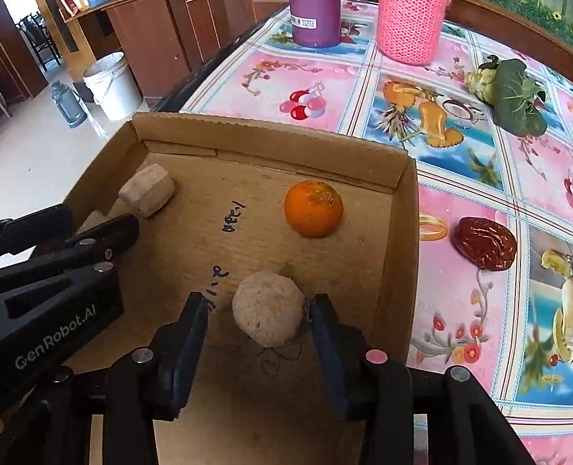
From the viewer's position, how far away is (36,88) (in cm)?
204.4

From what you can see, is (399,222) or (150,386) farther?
(399,222)

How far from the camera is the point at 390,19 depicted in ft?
0.789

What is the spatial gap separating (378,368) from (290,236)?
104mm

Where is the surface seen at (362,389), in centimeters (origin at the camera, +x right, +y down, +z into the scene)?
(2.2, 4.3, 7.0)

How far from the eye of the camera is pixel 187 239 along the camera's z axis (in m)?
0.170

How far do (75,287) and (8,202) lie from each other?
2.144m

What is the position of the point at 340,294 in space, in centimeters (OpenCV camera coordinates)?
(2.9, 3.3, 15.1)

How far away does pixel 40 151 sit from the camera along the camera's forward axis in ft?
4.802

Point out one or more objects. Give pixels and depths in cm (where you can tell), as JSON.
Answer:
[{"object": "green leafy fruit", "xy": [509, 95]}, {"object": "shallow cardboard box", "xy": [275, 144], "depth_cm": 17.5}, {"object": "red date", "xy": [486, 244], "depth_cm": 14.2}, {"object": "orange", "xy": [313, 208], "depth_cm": 15.0}, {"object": "round chunk", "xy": [268, 308], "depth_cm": 11.7}]

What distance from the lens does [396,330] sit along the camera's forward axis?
0.115 metres

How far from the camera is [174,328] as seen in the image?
0.087 metres

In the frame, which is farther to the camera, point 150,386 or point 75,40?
point 75,40

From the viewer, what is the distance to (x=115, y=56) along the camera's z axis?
129.6 cm

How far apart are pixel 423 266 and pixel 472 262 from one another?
3.6 cm

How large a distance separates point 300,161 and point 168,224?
0.094m

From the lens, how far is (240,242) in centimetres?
16.7

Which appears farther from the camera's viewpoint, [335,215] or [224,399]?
[335,215]
